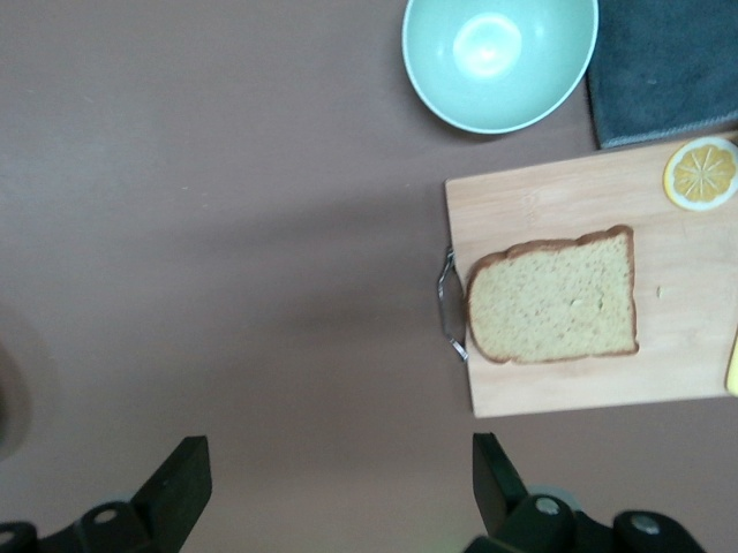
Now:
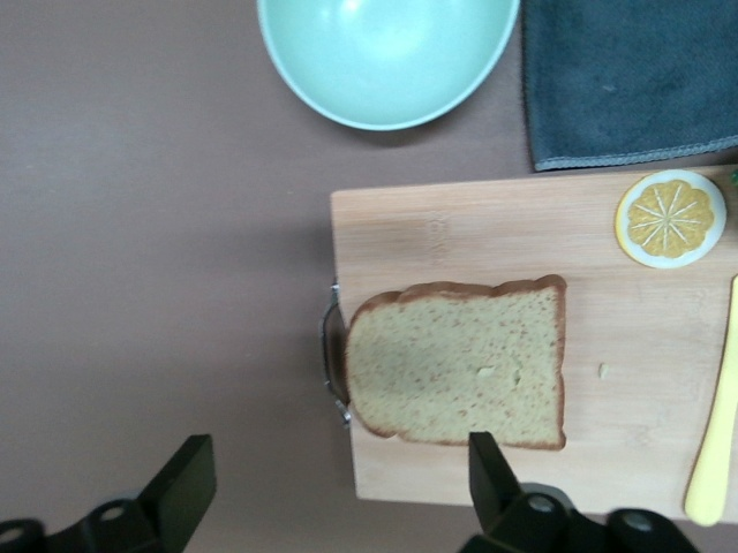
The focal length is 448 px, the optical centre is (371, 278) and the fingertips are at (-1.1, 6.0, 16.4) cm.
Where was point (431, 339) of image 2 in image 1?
[535, 283]
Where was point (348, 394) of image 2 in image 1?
[468, 336]
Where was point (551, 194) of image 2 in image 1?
[615, 164]
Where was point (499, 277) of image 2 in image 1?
[579, 231]
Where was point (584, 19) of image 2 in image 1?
[631, 32]
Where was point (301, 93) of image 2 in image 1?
[427, 102]
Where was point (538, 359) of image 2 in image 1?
[615, 288]
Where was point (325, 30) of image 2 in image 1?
[440, 63]
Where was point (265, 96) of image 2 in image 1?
[383, 111]
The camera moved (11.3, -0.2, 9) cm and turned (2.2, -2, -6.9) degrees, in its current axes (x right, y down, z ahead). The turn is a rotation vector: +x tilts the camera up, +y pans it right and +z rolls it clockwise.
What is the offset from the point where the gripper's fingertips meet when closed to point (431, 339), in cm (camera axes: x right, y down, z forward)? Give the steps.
Match in image 1: (535, 283)
Lens distortion: small
With the camera's turn undone = (535, 283) rotated by (-2.2, 2, 6.9) degrees = (550, 321)
Parallax in x = 550 - 431 = 119 px
Pixels from centre = 550 - 371 = 179 px
Depth = (focal length × move right - pixels from centre × move ahead) / parallax = (448 × 11.3 - 179 × 9) / 119 = (5062.4 - 1611) / 119 = 3451.4 / 119 = 29.0 cm
Right of the camera = (x - centre x) × depth / focal length = (431 - 371) × 29.0 / 448 = 3.9 cm
Down from the camera = (y - centre y) × depth / focal length = (339 - 278) × 29.0 / 448 = 3.9 cm
Offset = (right, down, depth) - fingertips = (3.9, 3.9, 29.0) - (-1.1, 6.0, 16.4) = (5.0, -2.1, 12.6) cm
Between the fingers? no
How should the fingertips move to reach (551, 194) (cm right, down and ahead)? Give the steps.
Match in image 1: (615, 164)
Lens distortion: small
With the camera's turn undone = (615, 164) rotated by (-2.2, 2, 6.9) degrees = (645, 211)
Parallax in x = 645 - 551 = 94 px
Pixels from centre = 645 - 371 = 274 px
Depth = (focal length × move right - pixels from centre × move ahead) / parallax = (448 × 11.3 - 274 × 9) / 94 = (5062.4 - 2466) / 94 = 2596.4 / 94 = 27.6 cm
Right of the camera = (x - centre x) × depth / focal length = (551 - 371) × 27.6 / 448 = 11.1 cm
Down from the camera = (y - centre y) × depth / focal length = (194 - 278) × 27.6 / 448 = -5.2 cm
Offset = (right, down, depth) - fingertips = (11.1, -5.2, 27.6) - (-1.1, 6.0, 16.4) = (12.2, -11.2, 11.2) cm
Between the fingers? no
